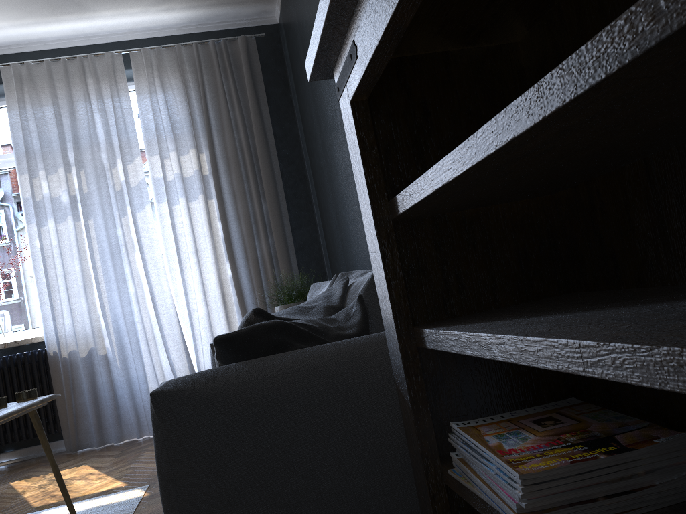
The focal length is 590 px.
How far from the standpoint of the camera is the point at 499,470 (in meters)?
0.76

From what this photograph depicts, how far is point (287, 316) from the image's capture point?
5.39 feet

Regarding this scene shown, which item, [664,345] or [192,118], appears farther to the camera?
[192,118]

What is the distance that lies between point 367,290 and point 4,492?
2.82 metres

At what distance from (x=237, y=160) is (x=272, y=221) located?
0.52 m

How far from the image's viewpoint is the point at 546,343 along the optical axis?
590 mm

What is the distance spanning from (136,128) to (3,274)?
148 cm

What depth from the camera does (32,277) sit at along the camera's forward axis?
4510 mm

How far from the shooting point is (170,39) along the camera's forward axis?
461cm

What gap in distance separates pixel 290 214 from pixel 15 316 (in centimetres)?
220

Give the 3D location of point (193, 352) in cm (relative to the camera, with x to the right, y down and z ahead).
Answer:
(-107, 62, 428)

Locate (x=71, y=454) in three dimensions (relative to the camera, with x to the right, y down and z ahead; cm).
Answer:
(-184, 128, 403)

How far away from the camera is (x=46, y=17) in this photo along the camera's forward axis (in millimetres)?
4134

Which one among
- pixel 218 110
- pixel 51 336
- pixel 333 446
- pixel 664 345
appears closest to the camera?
pixel 664 345

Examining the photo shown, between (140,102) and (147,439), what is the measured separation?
2.41 meters

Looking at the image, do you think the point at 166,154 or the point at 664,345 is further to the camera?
the point at 166,154

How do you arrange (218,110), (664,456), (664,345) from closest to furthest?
(664,345)
(664,456)
(218,110)

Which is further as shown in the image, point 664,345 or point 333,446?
point 333,446

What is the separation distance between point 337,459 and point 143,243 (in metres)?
3.43

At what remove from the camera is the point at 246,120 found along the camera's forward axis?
177 inches

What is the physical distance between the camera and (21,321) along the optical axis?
447cm

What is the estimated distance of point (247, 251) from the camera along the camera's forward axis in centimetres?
438

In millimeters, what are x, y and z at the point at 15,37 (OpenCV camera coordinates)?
(-2377, -1663, 4315)
